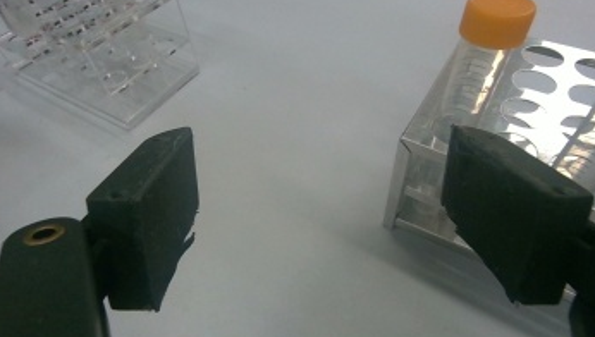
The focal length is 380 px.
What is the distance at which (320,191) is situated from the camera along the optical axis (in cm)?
23.2

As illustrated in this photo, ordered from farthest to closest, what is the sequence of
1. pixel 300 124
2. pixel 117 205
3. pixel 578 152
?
pixel 300 124 > pixel 578 152 > pixel 117 205

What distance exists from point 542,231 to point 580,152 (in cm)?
8.2

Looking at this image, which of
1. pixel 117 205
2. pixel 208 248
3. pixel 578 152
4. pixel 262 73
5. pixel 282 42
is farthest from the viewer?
pixel 282 42

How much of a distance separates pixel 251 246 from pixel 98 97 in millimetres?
191

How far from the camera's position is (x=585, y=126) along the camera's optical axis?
0.126 m

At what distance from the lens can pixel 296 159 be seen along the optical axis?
249mm

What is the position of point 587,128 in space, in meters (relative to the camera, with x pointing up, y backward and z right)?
(0.014, -0.125, 0.098)

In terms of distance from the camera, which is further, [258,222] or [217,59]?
[217,59]

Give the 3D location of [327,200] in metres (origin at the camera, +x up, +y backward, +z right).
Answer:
(-0.019, -0.228, 0.018)

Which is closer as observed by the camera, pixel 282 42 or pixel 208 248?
pixel 208 248

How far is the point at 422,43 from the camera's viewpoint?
1.050ft

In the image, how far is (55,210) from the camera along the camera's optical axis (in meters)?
0.235

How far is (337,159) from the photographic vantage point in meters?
0.247

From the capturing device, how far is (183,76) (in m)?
0.298

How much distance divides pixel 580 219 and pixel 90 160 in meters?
0.275

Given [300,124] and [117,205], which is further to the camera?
[300,124]

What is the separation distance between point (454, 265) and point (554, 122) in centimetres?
8.6

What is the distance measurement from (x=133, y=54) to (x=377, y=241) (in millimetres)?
225

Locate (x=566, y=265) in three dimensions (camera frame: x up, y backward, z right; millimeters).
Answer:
(-19, -73, 52)

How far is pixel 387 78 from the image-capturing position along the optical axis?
295mm

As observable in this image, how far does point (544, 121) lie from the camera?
157 millimetres
